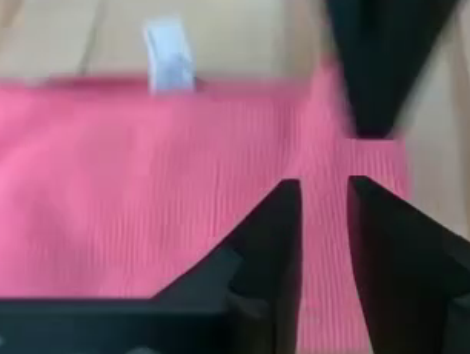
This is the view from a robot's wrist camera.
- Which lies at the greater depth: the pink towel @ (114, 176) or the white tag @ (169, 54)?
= white tag
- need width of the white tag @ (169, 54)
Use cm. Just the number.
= 1.8
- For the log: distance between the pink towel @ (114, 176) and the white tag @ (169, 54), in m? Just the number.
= 0.062
